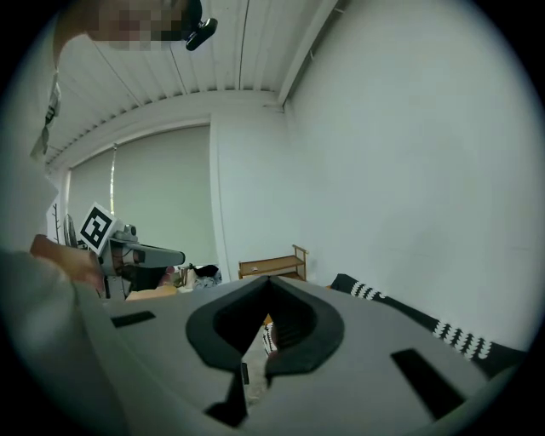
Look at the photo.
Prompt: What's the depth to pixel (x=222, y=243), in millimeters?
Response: The depth is 1438 mm.

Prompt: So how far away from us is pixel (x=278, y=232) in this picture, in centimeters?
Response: It's 155.8 cm away.

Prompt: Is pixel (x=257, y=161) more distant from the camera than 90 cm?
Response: yes

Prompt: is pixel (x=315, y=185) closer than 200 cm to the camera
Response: yes

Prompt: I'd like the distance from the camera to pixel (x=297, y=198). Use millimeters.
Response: Maybe 1613 mm.

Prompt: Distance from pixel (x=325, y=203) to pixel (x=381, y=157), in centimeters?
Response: Roughly 63.7 cm in a straight line.

